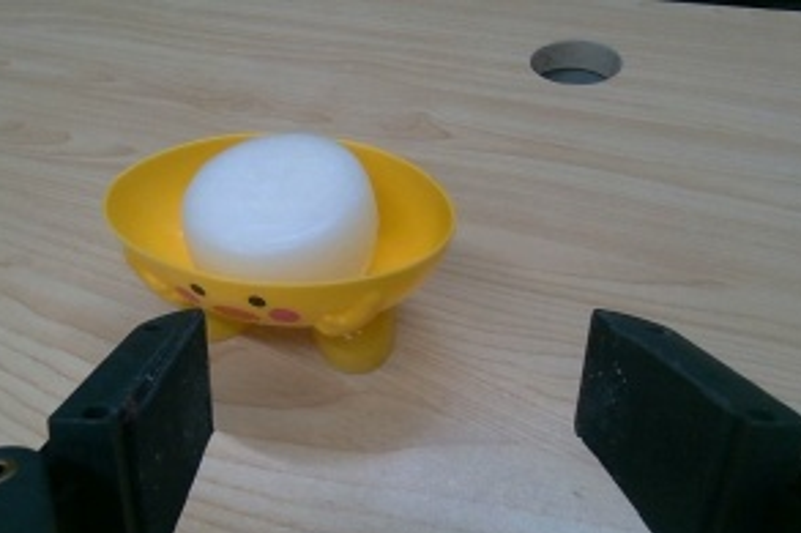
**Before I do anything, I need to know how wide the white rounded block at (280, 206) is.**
Side to side, the width of the white rounded block at (280, 206) is about 64 mm.

